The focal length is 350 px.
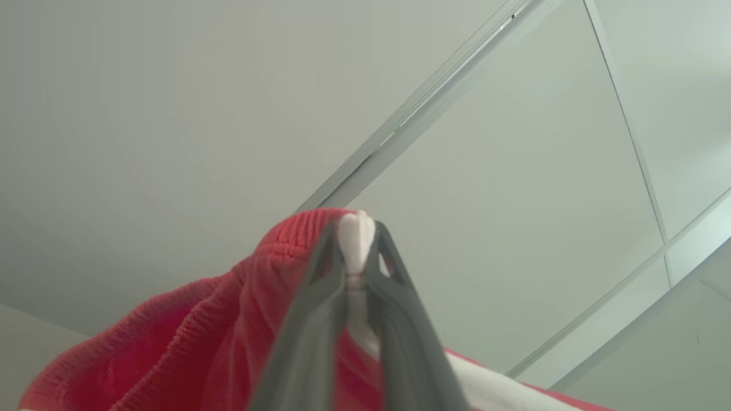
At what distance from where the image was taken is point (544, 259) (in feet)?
3.429

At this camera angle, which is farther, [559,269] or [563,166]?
[559,269]

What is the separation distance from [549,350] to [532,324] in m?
0.088

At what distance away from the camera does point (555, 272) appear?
3.494ft

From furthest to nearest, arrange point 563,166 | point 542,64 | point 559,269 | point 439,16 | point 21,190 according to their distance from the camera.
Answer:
point 559,269, point 563,166, point 542,64, point 439,16, point 21,190

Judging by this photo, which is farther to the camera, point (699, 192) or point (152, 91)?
point (699, 192)

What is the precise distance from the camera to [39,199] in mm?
511

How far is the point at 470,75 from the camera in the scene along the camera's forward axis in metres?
0.693

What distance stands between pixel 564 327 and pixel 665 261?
35.7 centimetres

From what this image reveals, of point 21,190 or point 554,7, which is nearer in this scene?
point 21,190

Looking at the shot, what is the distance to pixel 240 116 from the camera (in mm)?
582

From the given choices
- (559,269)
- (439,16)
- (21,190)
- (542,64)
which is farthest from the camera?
(559,269)

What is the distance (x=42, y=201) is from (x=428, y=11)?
690 millimetres

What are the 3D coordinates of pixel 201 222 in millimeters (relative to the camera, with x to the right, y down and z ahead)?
(-297, 32, 633)

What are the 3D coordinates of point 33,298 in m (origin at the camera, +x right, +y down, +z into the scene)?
(-0.562, 0.157, 0.568)

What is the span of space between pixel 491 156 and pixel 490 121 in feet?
0.286

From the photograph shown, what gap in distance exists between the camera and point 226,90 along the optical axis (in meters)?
0.555

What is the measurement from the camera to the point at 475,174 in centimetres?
82.6

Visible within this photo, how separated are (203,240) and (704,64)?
1.268m

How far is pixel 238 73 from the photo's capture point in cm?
55.1

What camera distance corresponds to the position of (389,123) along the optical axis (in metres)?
0.701

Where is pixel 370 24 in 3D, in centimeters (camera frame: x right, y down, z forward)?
(0.8, -30.4, 59.0)

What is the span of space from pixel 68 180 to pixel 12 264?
0.572 ft
